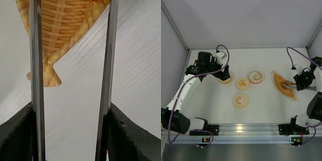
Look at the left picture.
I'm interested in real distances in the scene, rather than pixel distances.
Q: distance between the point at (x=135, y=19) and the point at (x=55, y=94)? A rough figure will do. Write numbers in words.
One hundred twenty-eight millimetres.
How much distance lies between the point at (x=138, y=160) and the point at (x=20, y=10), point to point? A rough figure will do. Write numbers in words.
One hundred seventy-four millimetres.
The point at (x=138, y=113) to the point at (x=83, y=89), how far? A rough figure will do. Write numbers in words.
Seventy-two millimetres.
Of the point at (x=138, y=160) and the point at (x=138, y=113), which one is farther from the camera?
The point at (x=138, y=113).
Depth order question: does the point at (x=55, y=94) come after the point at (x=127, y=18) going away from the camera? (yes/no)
Yes.
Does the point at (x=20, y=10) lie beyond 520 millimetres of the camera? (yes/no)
No.
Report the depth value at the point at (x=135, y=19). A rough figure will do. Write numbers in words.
Two hundred thirty-nine millimetres.
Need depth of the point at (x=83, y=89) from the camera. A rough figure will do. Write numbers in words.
Two hundred ninety-three millimetres.
